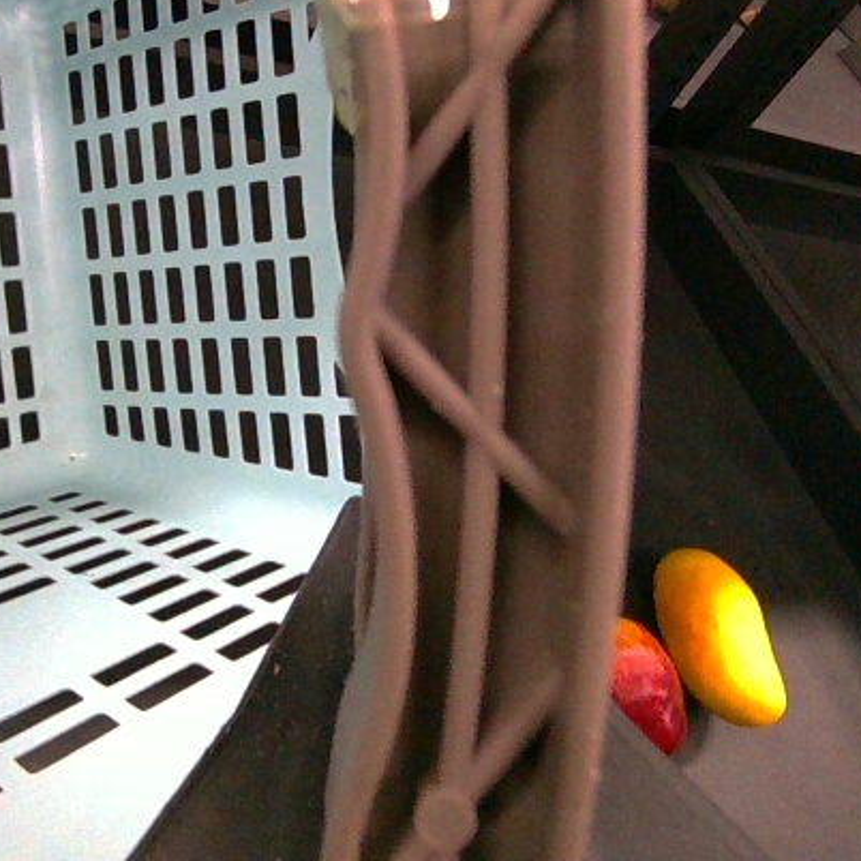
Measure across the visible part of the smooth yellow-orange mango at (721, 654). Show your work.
True size ≈ 12.1 cm
Edges: (689, 550), (743, 724)
Size in pixels = √((743 − 689)² + (724 − 550)²) = 182 px
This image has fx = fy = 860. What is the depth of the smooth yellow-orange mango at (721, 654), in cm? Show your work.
Depth = focal length × true size / size in pixels = 860 × 12.1 / 182 = 57.2 cm
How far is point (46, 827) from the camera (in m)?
0.172
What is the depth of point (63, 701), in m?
0.212
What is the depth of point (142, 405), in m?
0.339
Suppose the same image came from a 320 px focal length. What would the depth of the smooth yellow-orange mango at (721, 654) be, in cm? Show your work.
Depth = focal length × true size / size in pixels = 320 × 12.1 / 182 = 21.3 cm
